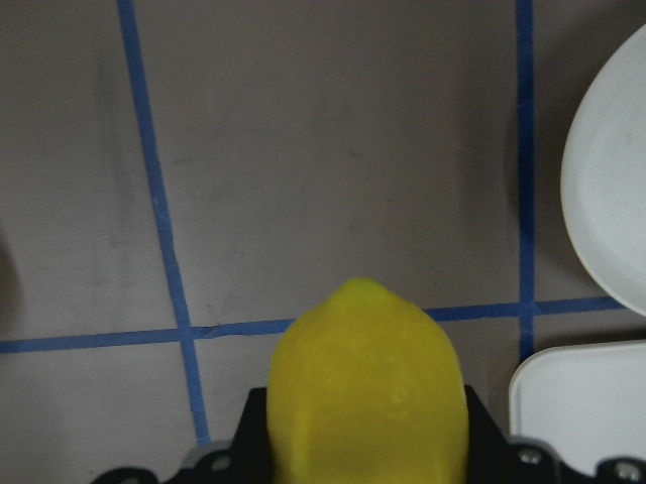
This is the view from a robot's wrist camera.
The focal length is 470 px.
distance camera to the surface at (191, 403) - 34.6 centimetres
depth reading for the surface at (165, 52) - 28.8 centimetres
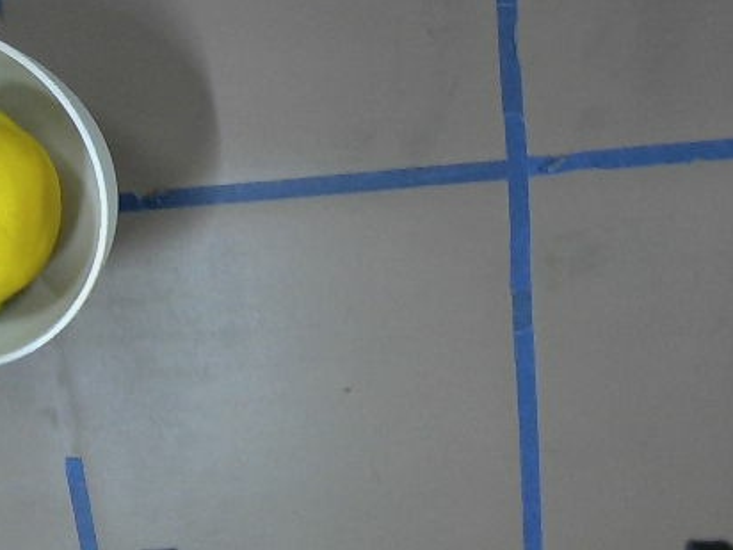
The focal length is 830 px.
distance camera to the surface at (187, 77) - 40.1 centimetres
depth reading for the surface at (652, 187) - 40.4 centimetres
